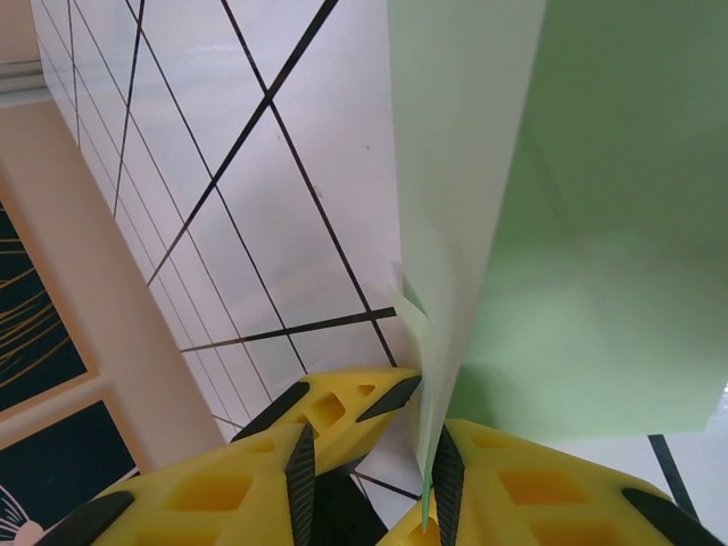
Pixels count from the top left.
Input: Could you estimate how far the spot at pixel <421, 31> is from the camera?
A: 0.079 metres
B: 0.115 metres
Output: B
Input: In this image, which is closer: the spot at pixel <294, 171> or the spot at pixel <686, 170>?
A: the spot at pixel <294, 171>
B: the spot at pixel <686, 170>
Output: B
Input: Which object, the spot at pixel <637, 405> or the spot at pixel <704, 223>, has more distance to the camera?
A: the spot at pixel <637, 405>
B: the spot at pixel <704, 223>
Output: A
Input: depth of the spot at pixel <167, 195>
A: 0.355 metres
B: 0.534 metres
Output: A
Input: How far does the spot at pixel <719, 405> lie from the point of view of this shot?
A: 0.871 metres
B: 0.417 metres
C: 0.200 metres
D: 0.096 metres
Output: D
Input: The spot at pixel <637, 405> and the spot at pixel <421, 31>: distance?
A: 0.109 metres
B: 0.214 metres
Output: A
